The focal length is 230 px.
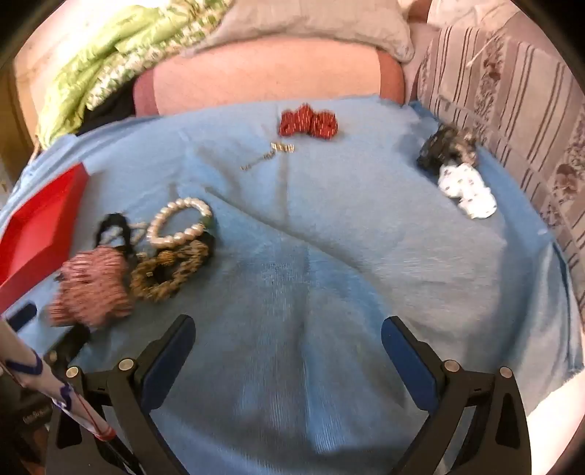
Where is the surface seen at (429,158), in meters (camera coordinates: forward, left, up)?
(0.237, -0.188, 0.126)

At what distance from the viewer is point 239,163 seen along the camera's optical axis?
0.253 m

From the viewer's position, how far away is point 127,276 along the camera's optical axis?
0.472 feet

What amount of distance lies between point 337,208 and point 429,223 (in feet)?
0.315

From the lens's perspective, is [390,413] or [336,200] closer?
[390,413]

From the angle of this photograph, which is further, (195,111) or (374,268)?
(195,111)

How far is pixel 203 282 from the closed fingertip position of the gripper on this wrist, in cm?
6.8

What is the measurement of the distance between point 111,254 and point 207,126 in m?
0.311

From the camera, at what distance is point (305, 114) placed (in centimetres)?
27.8

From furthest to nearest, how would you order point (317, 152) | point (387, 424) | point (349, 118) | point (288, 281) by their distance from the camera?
point (349, 118)
point (317, 152)
point (288, 281)
point (387, 424)

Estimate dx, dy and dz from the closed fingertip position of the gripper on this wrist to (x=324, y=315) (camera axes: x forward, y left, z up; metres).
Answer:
(0.006, -0.021, -0.003)

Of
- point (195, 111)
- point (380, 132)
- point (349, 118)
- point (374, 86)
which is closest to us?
point (380, 132)

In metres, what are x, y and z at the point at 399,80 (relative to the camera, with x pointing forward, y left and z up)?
(0.449, -0.319, 0.497)

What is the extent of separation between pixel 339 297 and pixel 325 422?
0.080m

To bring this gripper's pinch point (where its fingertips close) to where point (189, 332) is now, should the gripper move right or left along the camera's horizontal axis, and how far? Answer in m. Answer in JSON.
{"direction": "left", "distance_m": 0.049}

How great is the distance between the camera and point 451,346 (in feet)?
0.375

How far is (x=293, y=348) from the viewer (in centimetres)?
12.2

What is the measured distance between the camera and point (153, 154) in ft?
0.936

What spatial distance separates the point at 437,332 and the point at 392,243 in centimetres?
8.2

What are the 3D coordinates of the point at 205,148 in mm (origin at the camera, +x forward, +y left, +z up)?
(282, 120, 148)

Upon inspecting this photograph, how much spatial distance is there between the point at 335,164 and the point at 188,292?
211 millimetres

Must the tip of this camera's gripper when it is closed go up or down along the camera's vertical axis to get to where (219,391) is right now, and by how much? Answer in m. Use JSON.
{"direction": "down", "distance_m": 0.042}

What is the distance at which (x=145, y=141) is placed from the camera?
0.326 metres

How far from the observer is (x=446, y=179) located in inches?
8.53

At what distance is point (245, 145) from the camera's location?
28.3 cm

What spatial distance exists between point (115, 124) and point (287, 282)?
0.652 meters
